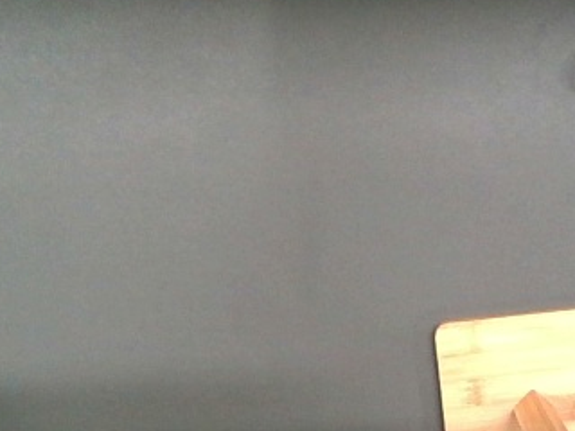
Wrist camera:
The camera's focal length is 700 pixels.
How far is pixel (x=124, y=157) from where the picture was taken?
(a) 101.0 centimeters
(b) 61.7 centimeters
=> (b)
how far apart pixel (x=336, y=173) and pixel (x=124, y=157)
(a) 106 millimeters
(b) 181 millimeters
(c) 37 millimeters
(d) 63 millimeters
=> (b)
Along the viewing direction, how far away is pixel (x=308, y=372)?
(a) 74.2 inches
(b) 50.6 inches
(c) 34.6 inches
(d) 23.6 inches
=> (d)
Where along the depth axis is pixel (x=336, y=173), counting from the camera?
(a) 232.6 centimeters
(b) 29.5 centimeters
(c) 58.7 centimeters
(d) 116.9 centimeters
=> (c)
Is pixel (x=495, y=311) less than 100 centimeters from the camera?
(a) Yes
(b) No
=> (a)
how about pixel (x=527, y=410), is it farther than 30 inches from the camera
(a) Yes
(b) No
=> (b)
